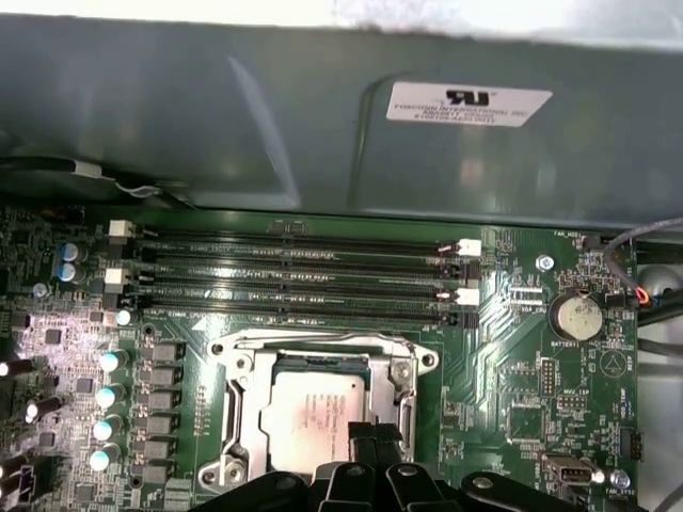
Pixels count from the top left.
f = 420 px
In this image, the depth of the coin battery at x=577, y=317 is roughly 19 cm.
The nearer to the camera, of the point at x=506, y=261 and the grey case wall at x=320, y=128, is the grey case wall at x=320, y=128.
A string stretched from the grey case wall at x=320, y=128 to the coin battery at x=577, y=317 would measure 15 cm.
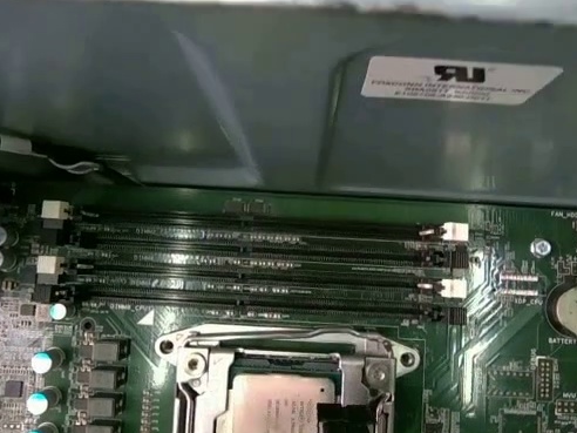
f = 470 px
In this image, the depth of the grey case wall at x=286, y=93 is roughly 9 cm.
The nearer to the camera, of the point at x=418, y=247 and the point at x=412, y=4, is the point at x=412, y=4.
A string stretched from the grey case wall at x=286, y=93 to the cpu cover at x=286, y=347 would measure 12 cm.
